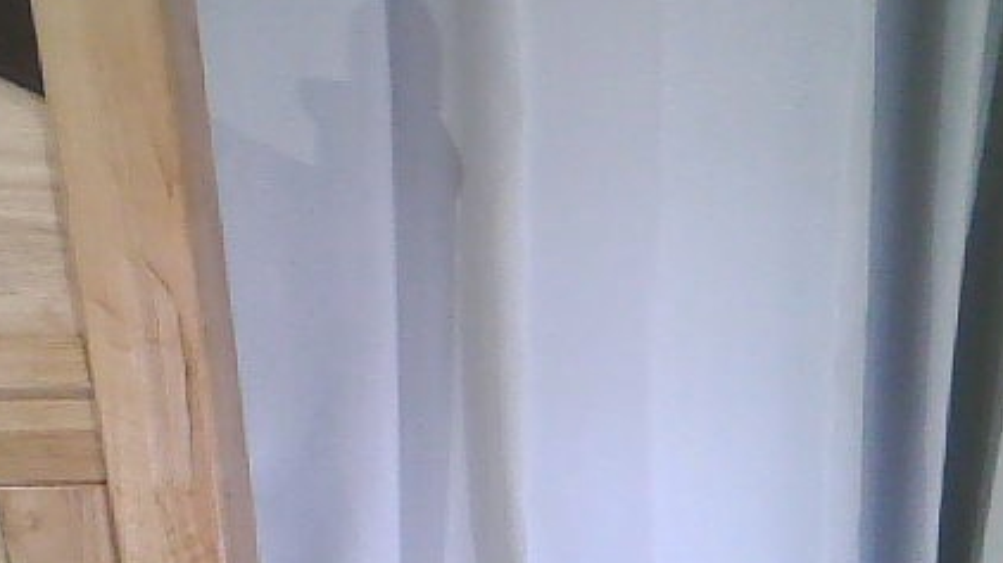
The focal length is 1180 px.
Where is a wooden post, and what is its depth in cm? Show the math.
Position in the image: (155, 433)
Opposite edges: (103, 441), (242, 424)
Apparent size = √((242 - 103)² + (441 - 424)²) = 140 px
Actual size ≈ 7.5 cm
Depth = focal length × actual size / apparent size = 1180 × 7.5 / 140 = 63.2 cm
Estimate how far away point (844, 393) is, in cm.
76.4
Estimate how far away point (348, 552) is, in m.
0.81
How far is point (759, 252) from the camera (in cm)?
74.5
